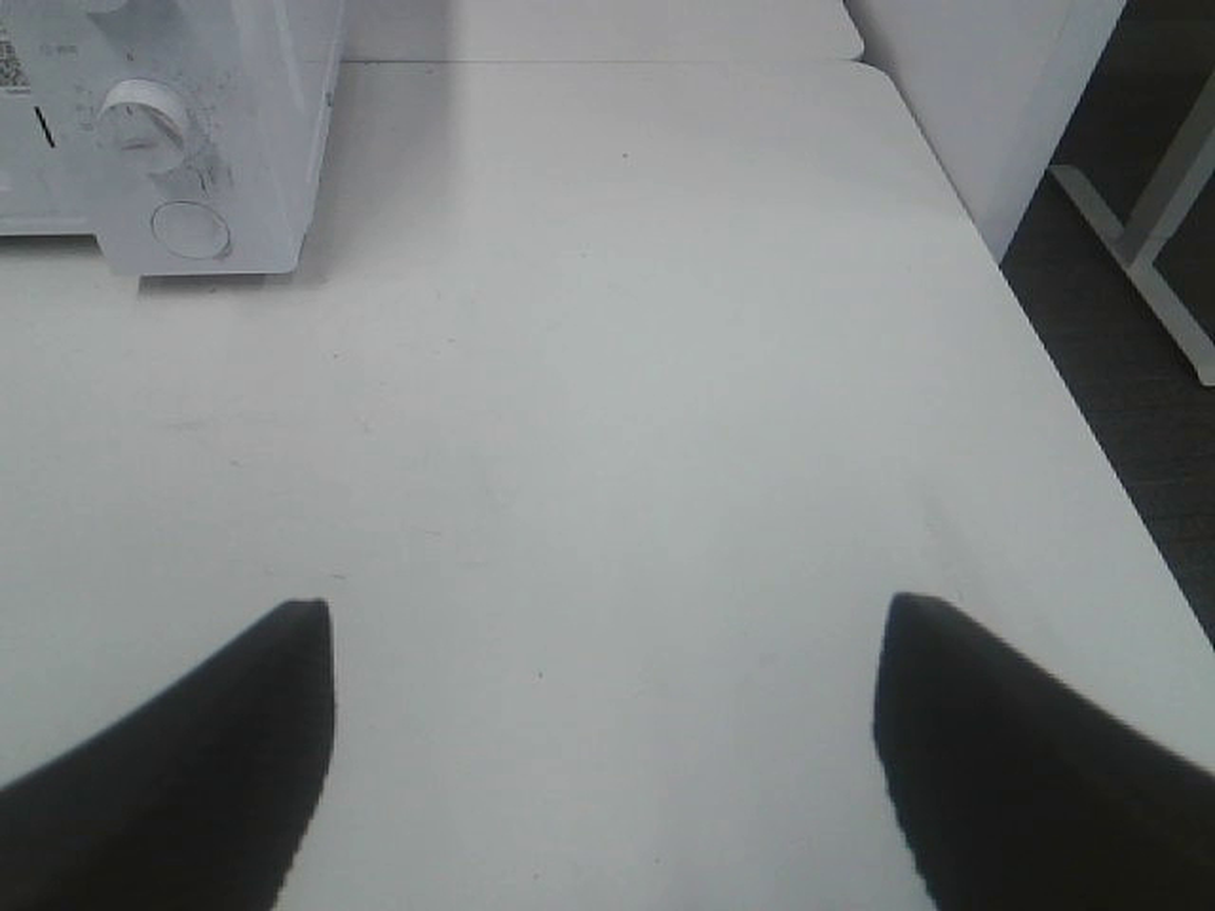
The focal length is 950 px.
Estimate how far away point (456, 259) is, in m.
0.542
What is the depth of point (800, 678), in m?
0.382
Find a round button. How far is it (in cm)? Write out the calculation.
Position in the image: (192, 228)
Edge pixels: (152, 230), (228, 230)
Apparent span = 228 - 152 = 76 px
Physical span: about 3.6 cm
Distance = focal length * physical span / apparent span = 950 * 3.6 / 76 = 45.0 cm
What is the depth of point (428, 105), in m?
0.644
